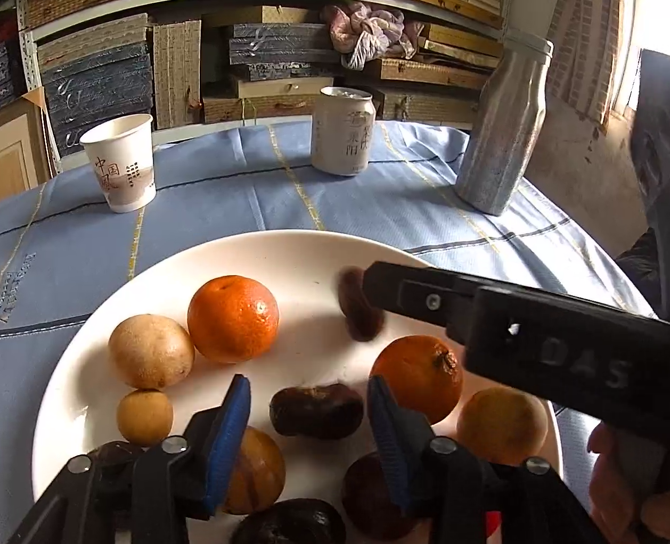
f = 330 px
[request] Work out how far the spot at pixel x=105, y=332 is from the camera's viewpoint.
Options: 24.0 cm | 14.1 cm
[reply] 14.1 cm
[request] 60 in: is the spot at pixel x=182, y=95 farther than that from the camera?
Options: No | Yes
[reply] No
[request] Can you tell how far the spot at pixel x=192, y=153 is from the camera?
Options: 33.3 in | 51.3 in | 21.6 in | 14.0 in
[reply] 14.0 in
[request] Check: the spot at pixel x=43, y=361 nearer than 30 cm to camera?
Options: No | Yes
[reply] Yes
